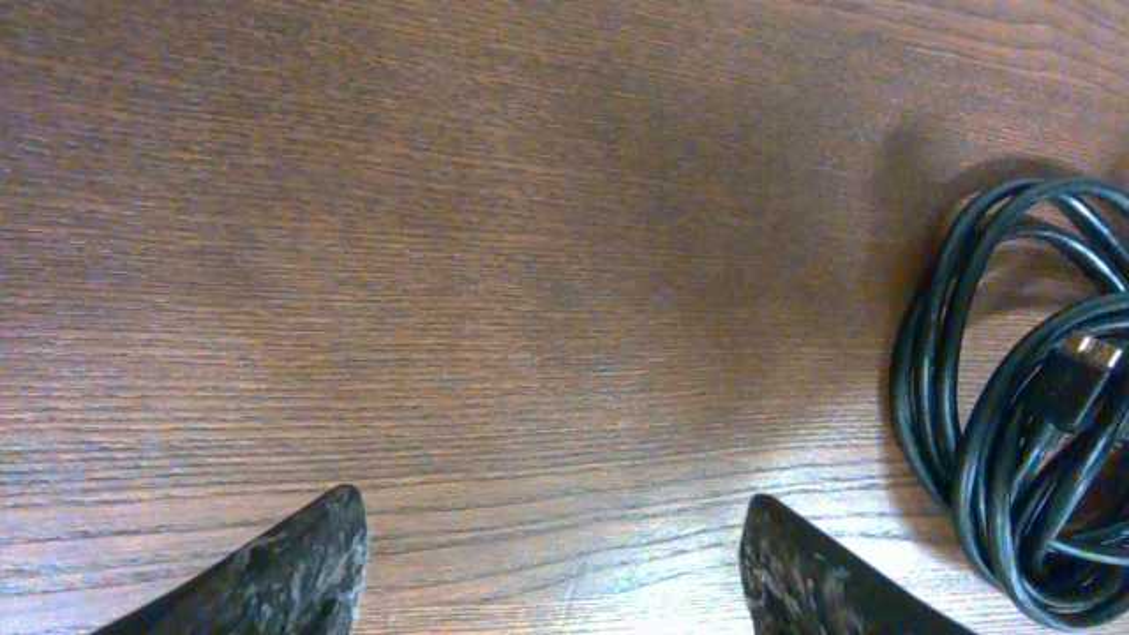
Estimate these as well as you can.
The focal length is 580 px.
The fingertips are 5.9 cm off the work surface.
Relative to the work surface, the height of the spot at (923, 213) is 0.0 cm.
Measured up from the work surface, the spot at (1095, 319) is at 2.3 cm.
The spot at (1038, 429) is 2.7 cm above the work surface.
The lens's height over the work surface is 14.9 cm.
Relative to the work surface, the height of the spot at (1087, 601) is 2.0 cm.
